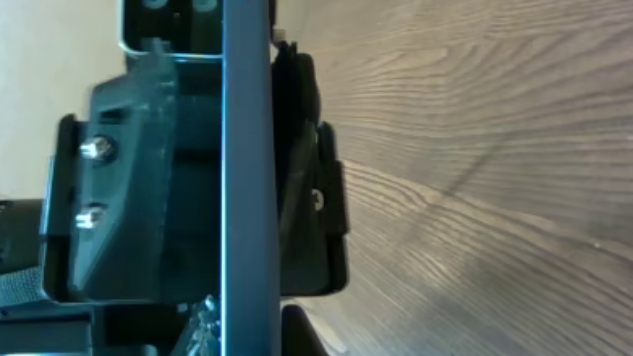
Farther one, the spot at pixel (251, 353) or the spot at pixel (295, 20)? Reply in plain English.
When the spot at pixel (251, 353) and the spot at pixel (295, 20) are compared by camera distance, the farther is the spot at pixel (295, 20).
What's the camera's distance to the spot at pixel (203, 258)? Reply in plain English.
Along the camera's viewing axis, the spot at pixel (203, 258) is 0.151m out.
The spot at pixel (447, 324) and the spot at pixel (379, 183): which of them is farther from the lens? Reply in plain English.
From the camera's viewpoint, the farther of the spot at pixel (447, 324) and the spot at pixel (379, 183) is the spot at pixel (379, 183).
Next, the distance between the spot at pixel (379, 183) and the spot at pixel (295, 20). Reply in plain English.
The distance separating the spot at pixel (379, 183) and the spot at pixel (295, 20) is roughly 0.514m.
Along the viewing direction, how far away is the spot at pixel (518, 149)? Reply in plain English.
The spot at pixel (518, 149) has a depth from the camera of 0.364m.
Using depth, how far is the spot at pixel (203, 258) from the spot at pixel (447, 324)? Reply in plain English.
In the real scene, the spot at pixel (203, 258) and the spot at pixel (447, 324) are separated by 0.274m, point to point.
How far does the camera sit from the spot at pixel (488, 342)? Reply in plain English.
The spot at pixel (488, 342) is at a depth of 0.345m.
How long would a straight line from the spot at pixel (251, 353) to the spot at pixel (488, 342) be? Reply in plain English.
Measured in 3D, the distance from the spot at pixel (251, 353) to the spot at pixel (488, 342) is 0.306m.
